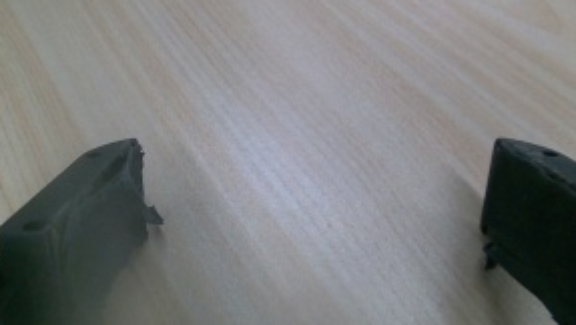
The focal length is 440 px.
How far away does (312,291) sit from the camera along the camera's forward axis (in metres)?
0.10

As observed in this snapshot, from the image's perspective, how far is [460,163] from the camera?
0.370ft

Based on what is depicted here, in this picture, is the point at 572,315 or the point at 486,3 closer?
the point at 572,315

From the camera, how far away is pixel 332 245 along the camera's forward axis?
10.3 cm

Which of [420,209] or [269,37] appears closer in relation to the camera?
[420,209]

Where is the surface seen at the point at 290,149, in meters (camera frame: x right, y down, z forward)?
(0.000, -0.003, 0.114)

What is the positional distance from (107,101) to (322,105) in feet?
0.20

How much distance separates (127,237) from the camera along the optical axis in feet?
0.27

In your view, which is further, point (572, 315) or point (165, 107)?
point (165, 107)

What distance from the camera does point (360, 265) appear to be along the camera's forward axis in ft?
0.33

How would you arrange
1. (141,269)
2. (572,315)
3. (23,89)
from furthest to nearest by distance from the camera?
(23,89) > (141,269) > (572,315)

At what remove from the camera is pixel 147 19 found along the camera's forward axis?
0.434ft

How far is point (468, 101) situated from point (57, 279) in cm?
10.7

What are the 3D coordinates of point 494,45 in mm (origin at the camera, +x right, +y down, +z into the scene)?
(61, -35, 130)

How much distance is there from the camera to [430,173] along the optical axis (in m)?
0.11

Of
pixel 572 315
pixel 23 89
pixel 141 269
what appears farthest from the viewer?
pixel 23 89

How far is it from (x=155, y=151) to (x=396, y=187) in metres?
0.06

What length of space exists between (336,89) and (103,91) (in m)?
0.07

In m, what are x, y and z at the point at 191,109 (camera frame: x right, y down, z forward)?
(-0.026, -0.015, 0.118)

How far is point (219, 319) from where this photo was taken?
9.6 cm

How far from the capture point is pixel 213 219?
105mm

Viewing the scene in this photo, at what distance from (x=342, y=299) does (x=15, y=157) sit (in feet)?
0.29

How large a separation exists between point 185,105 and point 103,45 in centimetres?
3.5
